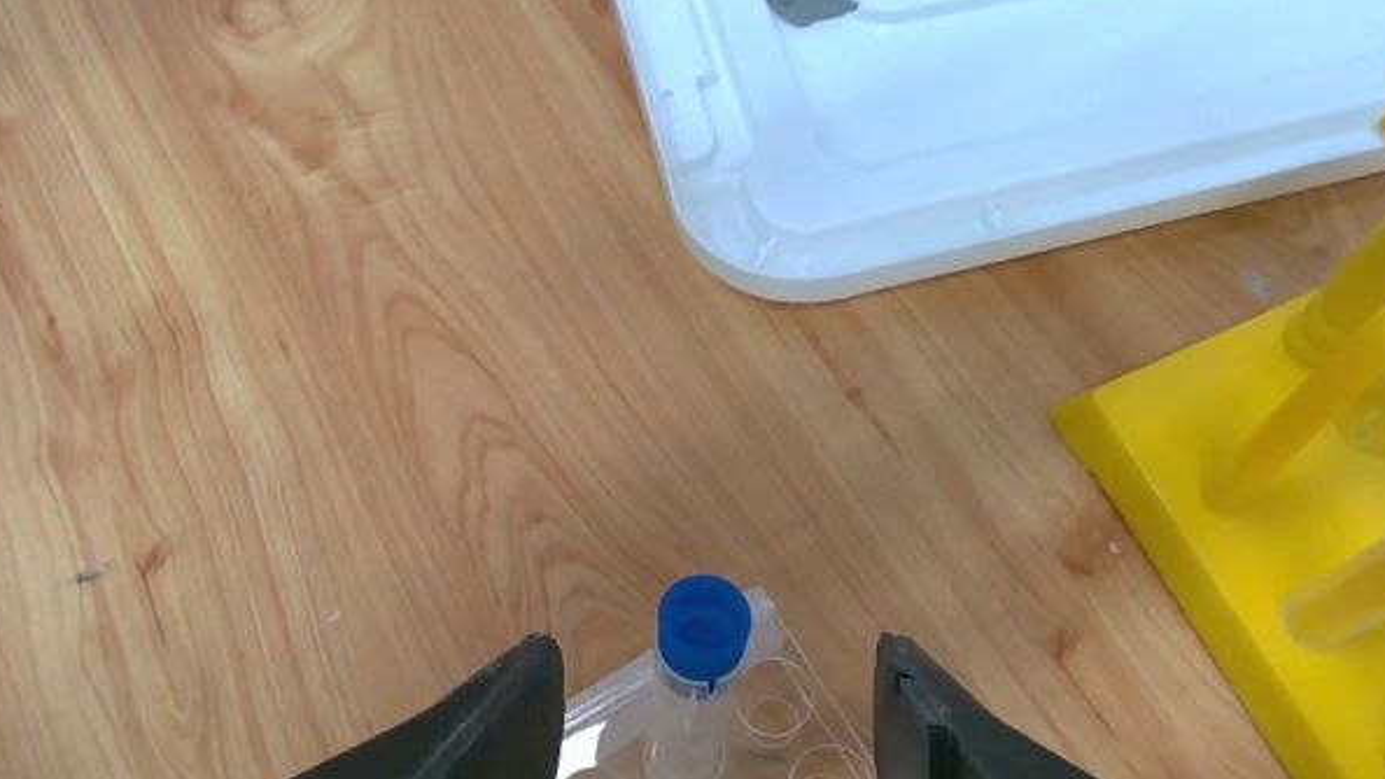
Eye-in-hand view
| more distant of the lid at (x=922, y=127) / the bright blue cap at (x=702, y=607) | lid |
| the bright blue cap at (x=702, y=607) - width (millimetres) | 12 |
